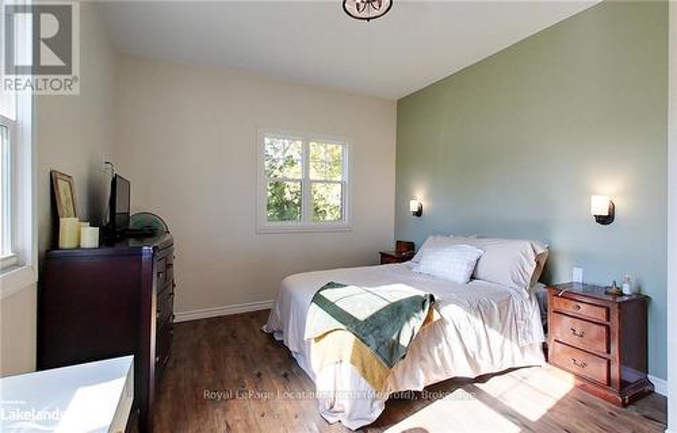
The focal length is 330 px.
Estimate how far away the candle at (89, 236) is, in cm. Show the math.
Edge pixels: (88, 225), (88, 248)
Physical size ≈ 12.0 cm
Apparent size = 248 - 225 = 23 px
Distance from the camera = focal length · physical size / apparent size = 330 · 12.0 / 23 = 172.2 cm
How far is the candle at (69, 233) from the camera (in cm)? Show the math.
Edge pixels: (70, 217), (68, 248)
Physical size ≈ 16.3 cm
Apparent size = √((70 - 68)² + (248 - 217)²) = 31 px
Distance from the camera = focal length · physical size / apparent size = 330 · 16.3 / 31 = 173.5 cm
